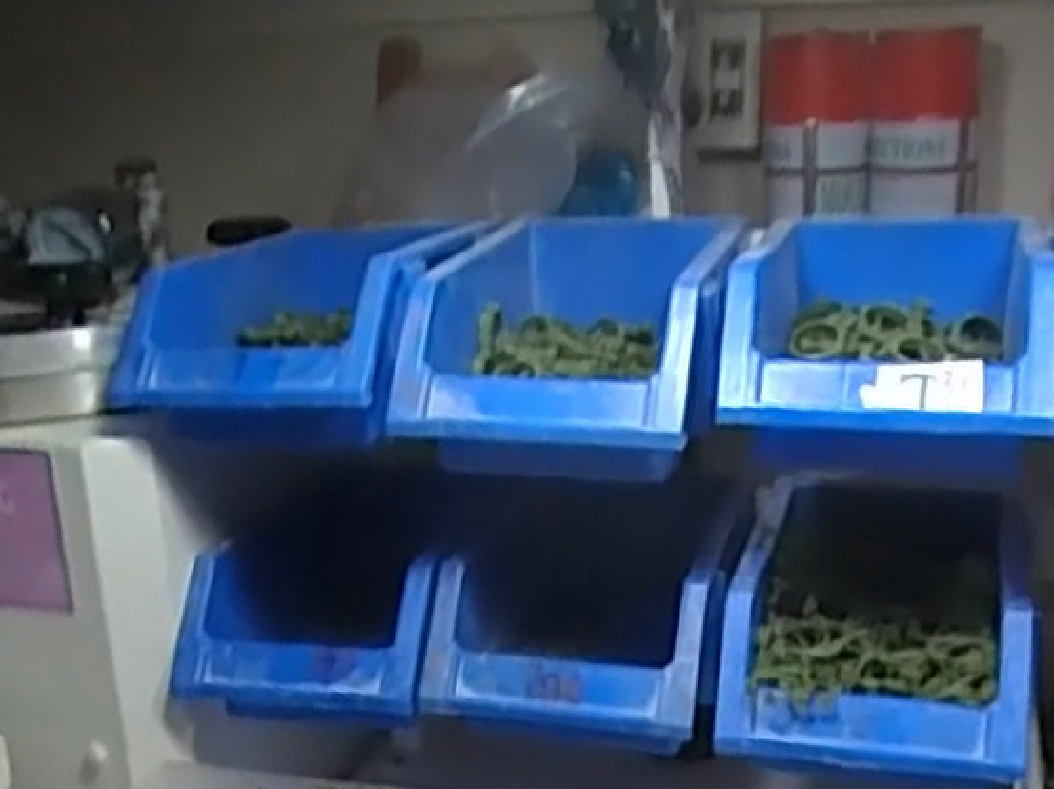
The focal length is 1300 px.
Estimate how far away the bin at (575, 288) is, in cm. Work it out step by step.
Opposite edges: (394, 358), (715, 358)
Actual span ≈ 14.5 cm
Apparent span = 715 − 394 = 321 px
Depth = focal length × actual span ÷ apparent span = 1300 × 14.5 ÷ 321 = 58.7 cm
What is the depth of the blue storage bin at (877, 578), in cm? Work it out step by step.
Opposite edges: (722, 631), (1034, 631)
Actual span ≈ 14.1 cm
Apparent span = 1034 − 722 = 312 px
Depth = focal length × actual span ÷ apparent span = 1300 × 14.1 ÷ 312 = 58.8 cm
